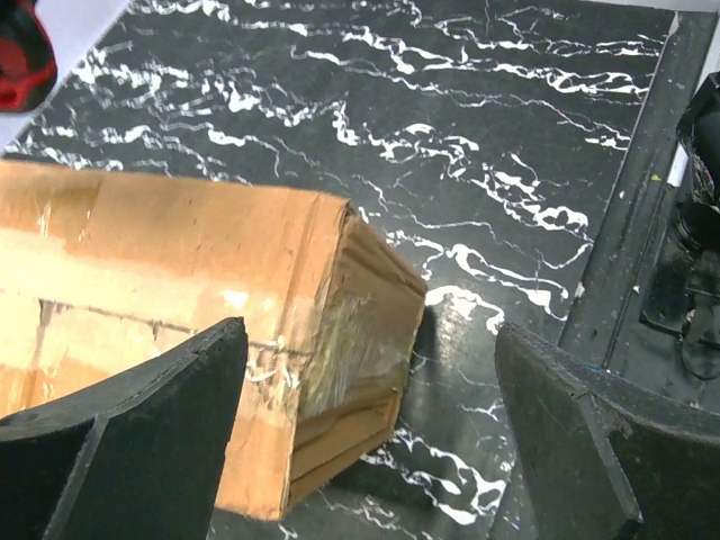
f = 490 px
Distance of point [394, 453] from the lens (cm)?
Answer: Roughly 36.8 centimetres.
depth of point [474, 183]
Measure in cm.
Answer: Roughly 45.2 centimetres.
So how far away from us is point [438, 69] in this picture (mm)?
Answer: Roughly 524 millimetres.
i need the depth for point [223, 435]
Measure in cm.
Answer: Roughly 13.0 centimetres.
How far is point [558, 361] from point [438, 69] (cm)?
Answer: Roughly 48.4 centimetres.
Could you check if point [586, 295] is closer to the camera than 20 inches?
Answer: Yes.
